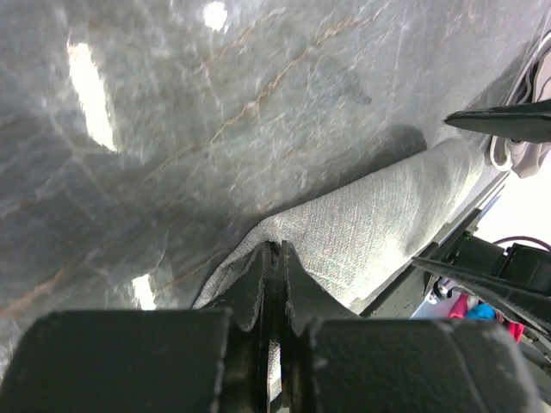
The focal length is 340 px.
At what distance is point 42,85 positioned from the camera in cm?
7.8

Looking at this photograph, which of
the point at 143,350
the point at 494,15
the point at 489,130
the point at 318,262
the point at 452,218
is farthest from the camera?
the point at 452,218

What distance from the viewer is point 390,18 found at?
170 millimetres

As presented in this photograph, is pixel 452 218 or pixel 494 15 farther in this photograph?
pixel 452 218

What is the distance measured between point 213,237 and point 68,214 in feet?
0.185

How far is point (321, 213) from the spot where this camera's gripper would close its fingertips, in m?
0.033

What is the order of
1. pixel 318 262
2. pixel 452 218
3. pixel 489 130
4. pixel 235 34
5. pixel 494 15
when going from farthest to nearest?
pixel 452 218
pixel 494 15
pixel 489 130
pixel 318 262
pixel 235 34

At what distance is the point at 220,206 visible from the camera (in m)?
0.136

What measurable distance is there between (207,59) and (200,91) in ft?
0.033

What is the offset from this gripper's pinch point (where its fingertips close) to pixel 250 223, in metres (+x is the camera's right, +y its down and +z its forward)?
(-0.012, -0.012, 0.004)

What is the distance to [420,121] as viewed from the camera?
251mm

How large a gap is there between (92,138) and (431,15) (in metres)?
0.204

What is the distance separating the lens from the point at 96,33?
82 millimetres

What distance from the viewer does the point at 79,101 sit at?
85 millimetres

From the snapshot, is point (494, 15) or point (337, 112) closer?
point (337, 112)

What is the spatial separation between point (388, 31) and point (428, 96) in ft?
0.286

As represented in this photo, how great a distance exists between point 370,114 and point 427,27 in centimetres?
6.9

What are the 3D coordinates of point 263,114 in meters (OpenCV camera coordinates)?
(-0.007, -0.037, 0.133)

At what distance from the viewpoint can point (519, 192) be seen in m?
0.698

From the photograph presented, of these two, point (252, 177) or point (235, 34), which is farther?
point (252, 177)

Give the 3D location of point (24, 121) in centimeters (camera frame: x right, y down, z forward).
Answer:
(-6.0, -2.0, 7.8)

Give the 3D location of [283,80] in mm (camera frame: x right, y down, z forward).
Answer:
(1, -51, 134)

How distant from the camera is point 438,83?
24.7 centimetres

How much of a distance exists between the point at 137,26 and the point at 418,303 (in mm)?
514

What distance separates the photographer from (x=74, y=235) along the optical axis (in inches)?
3.83

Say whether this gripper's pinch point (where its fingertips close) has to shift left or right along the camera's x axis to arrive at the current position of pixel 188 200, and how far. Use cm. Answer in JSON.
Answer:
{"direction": "left", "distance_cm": 3.2}

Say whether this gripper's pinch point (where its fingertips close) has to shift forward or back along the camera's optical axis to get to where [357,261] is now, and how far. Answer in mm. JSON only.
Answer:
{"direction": "forward", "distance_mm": 19}
